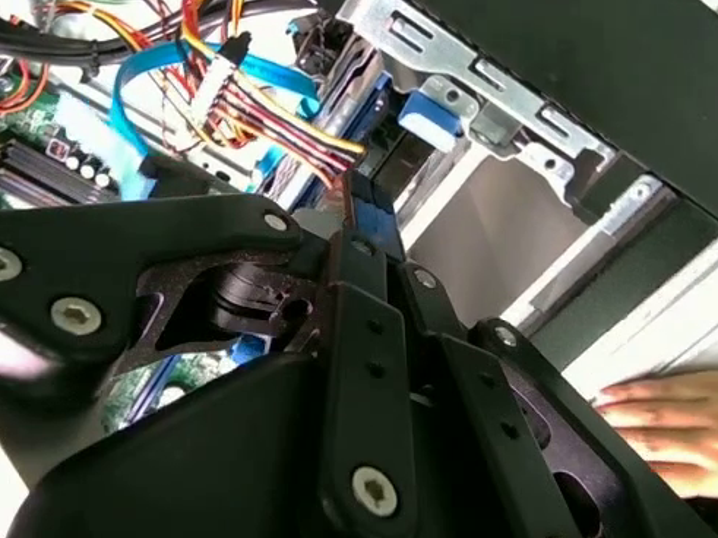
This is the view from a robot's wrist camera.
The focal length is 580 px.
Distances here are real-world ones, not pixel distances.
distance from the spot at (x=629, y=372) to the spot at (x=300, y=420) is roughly forty centimetres
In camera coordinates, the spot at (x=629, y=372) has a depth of forty-two centimetres.
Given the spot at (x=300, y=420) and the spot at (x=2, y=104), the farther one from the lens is the spot at (x=2, y=104).
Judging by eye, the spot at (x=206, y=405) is seven centimetres from the camera.
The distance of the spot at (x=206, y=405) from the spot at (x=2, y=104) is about twenty-eight centimetres.
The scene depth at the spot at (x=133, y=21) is twenty-eight centimetres.
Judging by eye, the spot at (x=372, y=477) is seven centimetres from the camera.
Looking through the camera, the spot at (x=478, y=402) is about nine centimetres away.
